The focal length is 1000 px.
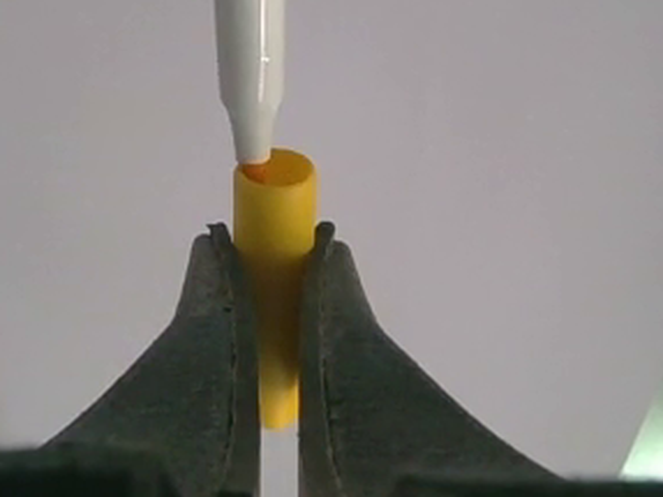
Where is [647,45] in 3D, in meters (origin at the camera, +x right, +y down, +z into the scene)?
(0.285, -0.184, 0.895)

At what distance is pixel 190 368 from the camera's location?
0.304 feet

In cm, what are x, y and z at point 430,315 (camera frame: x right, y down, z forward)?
(8.1, 5.4, 84.6)

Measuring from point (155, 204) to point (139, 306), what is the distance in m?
0.078

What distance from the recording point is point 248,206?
126mm

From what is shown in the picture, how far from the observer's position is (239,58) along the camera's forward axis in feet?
0.385

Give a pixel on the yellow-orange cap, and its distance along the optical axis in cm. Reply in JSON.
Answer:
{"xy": [278, 211], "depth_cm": 12.5}

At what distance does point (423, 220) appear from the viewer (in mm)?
833

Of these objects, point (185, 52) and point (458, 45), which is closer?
point (185, 52)

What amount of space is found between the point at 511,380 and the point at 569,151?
20.4 centimetres

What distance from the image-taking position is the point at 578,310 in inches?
35.44

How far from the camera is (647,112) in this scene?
0.903 meters

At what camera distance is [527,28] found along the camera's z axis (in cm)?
84.9

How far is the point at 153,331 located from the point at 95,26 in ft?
0.774

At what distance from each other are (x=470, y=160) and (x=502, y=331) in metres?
0.150

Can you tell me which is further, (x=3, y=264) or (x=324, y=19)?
(x=324, y=19)

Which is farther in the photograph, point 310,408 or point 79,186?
point 79,186

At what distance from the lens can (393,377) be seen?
0.303ft
